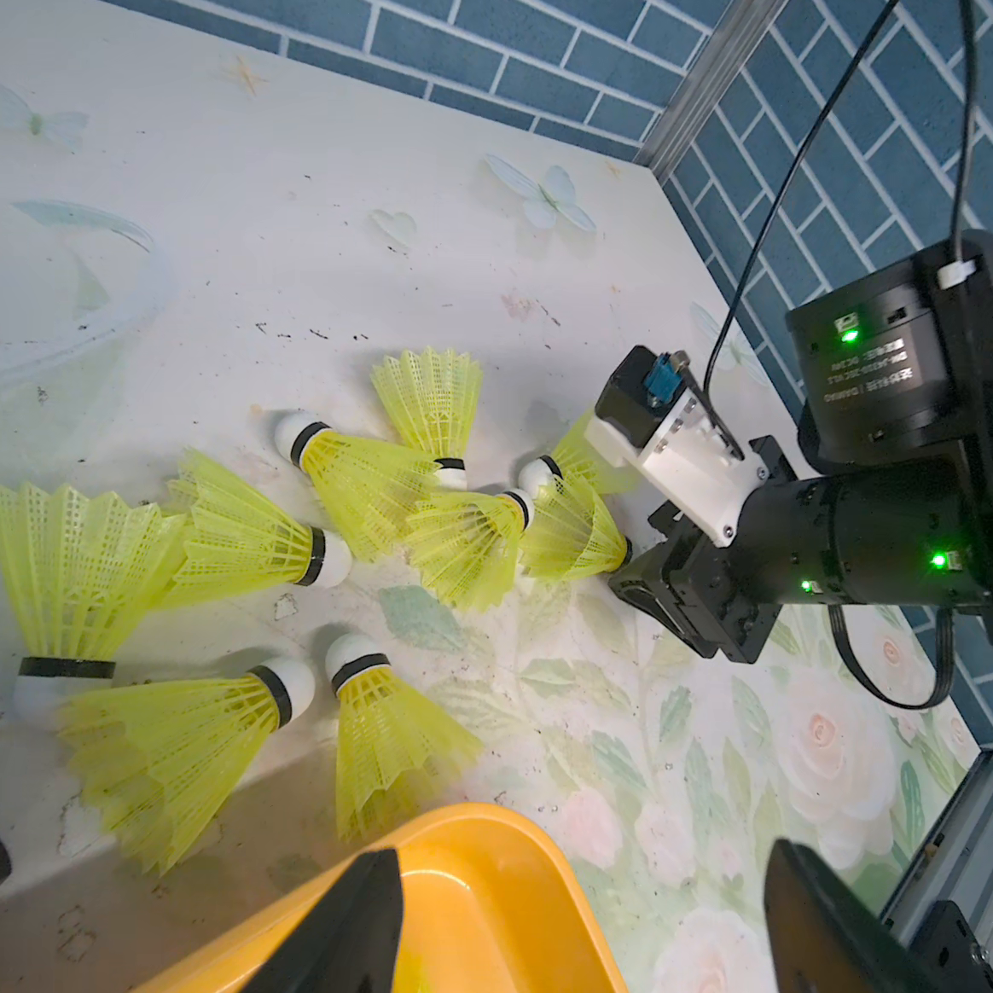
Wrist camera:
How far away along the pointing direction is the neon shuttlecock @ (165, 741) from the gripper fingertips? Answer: 7.4 centimeters
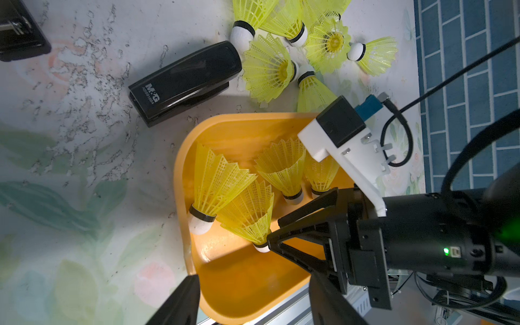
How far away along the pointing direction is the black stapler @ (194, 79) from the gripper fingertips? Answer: 11.6 centimeters
